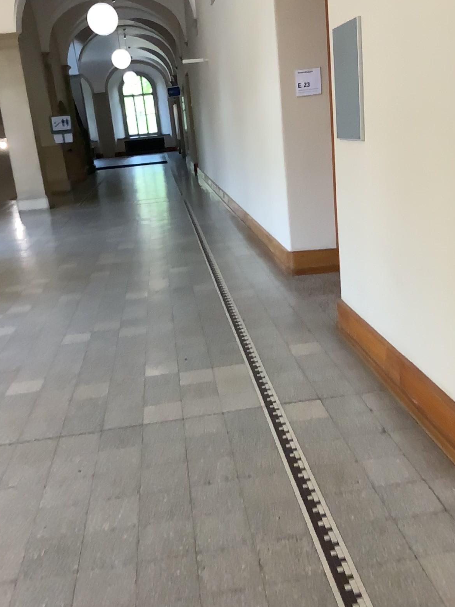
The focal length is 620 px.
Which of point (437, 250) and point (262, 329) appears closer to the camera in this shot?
point (437, 250)

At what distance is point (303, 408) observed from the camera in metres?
3.08

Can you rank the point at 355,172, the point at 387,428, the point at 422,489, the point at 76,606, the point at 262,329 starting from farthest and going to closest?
the point at 262,329 → the point at 355,172 → the point at 387,428 → the point at 422,489 → the point at 76,606

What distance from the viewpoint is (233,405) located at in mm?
3192

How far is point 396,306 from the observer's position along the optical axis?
9.91ft

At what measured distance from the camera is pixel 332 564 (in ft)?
6.53

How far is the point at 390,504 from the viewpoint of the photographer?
2.28 meters

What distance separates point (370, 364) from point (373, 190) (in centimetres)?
95

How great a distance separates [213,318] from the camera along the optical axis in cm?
456

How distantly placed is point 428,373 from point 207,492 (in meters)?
1.10

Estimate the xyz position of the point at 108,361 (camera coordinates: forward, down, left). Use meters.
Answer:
(3.94, 0.37, 0.75)

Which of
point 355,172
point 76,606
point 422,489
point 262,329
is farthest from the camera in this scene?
point 262,329

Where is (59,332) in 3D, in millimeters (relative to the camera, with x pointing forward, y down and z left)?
(4580, 213, 1237)

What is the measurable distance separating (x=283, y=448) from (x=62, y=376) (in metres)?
1.64

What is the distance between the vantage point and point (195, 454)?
275 centimetres

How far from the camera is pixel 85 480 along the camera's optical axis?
2620mm

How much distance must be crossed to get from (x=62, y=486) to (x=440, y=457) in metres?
1.56

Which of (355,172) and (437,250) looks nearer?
(437,250)

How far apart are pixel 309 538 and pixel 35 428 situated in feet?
5.25

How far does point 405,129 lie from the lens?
2.61 metres

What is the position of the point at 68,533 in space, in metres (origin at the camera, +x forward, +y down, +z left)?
(2.30, 0.84, 0.58)

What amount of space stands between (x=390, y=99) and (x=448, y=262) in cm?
83
